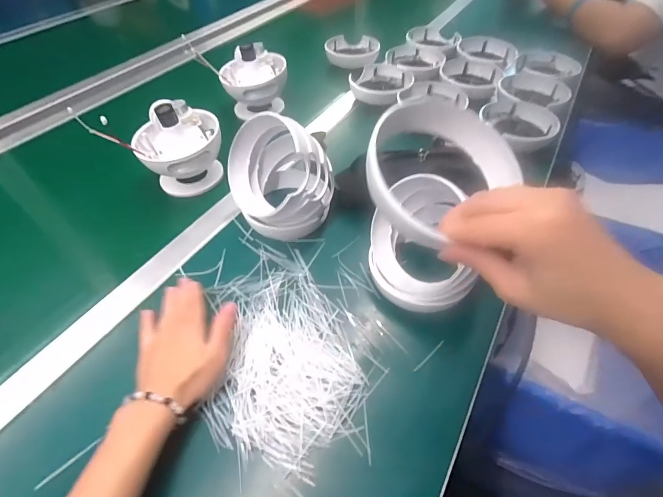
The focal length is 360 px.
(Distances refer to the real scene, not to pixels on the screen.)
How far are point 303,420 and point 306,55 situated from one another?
1.229m

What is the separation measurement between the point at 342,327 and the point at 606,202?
0.996 meters

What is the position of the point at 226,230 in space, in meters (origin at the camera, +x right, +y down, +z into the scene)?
(-0.139, -0.024, 0.473)

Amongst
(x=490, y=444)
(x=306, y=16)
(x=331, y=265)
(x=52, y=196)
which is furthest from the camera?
(x=306, y=16)

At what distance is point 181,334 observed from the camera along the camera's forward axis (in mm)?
347

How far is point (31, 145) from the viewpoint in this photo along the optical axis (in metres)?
0.669

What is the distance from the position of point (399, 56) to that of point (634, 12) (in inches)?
21.42

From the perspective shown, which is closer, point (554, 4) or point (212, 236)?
point (212, 236)

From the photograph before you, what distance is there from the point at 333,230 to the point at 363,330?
0.143 meters

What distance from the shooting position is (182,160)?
1.575 feet

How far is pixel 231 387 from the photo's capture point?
0.336 meters

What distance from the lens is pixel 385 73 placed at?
70.1 centimetres

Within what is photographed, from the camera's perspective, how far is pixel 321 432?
31.0cm

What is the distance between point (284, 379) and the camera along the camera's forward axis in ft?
1.108

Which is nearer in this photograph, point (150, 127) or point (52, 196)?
point (150, 127)

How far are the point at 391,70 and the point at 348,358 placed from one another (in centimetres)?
58.2

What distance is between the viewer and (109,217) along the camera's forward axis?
2.794 feet

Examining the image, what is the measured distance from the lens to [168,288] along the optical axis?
0.411m

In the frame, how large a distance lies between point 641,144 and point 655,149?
0.031 meters

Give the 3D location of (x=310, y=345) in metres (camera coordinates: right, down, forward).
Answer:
(-0.022, 0.098, 0.362)

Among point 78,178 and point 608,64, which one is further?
point 608,64

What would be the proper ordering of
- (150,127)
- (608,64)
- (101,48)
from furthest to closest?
(101,48) → (608,64) → (150,127)

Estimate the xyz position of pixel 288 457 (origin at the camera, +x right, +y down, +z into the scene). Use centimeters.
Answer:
(-3.6, 17.4, 30.0)
